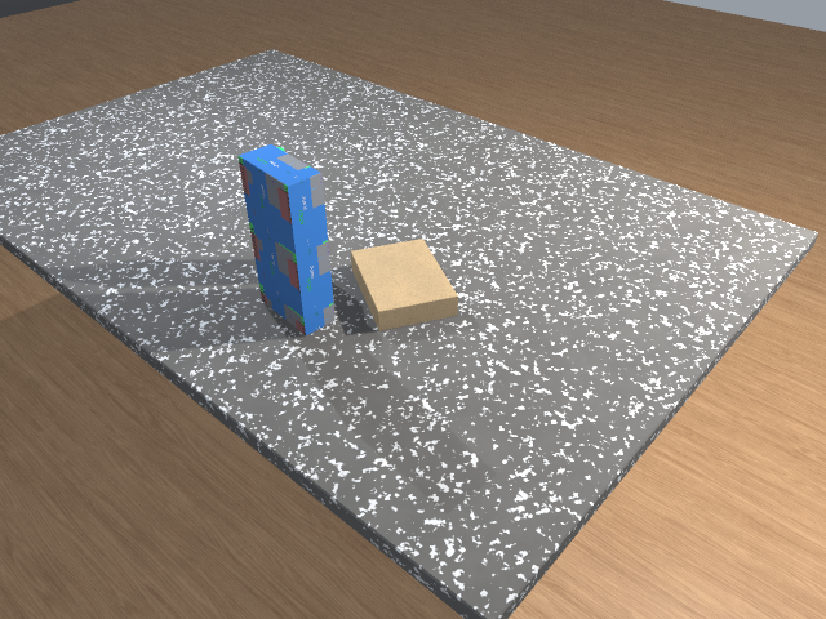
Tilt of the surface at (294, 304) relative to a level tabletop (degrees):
90
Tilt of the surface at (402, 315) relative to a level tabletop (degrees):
90
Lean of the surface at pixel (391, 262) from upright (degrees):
90
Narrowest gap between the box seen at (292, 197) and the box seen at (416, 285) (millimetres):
55
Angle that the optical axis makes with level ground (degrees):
38
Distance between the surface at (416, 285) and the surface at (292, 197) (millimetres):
253
